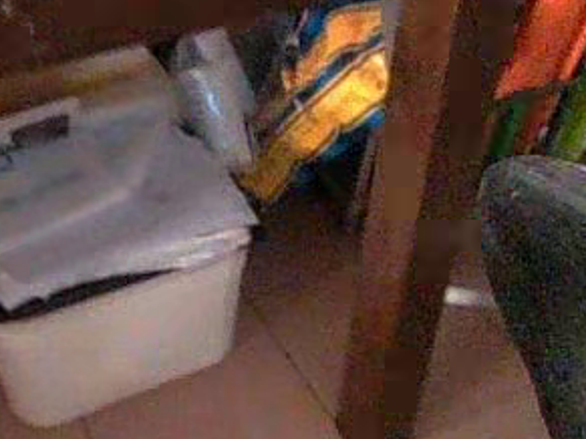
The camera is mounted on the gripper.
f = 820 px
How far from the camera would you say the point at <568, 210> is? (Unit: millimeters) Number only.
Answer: 92
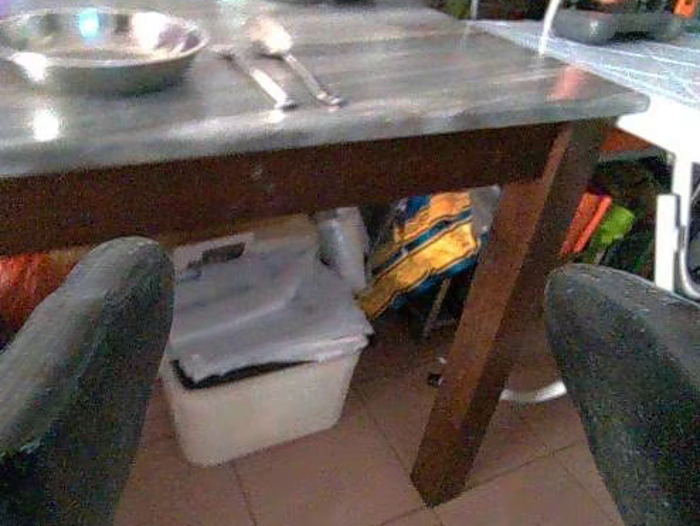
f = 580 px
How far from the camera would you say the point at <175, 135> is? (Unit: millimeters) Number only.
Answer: 353
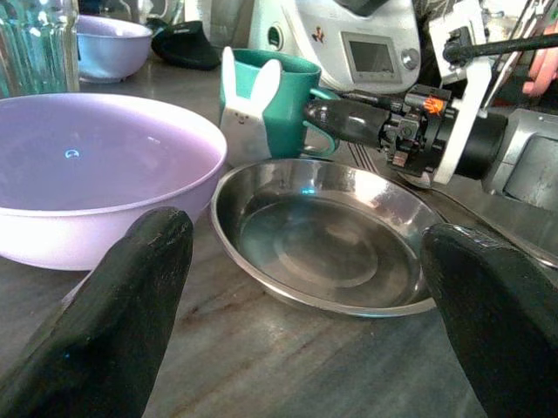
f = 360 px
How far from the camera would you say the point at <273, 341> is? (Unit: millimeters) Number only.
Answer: 166
